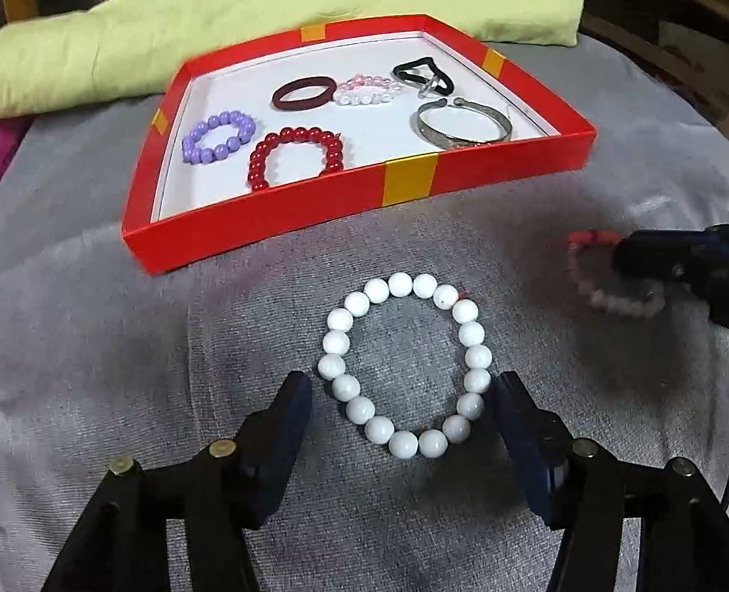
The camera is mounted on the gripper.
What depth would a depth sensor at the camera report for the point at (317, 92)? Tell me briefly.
That's 0.241 m.
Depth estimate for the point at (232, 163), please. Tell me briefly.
It's 0.198 m away.
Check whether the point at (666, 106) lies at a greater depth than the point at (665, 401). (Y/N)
Y.
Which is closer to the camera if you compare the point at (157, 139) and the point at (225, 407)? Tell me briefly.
The point at (225, 407) is in front.
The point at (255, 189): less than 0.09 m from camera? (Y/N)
N.
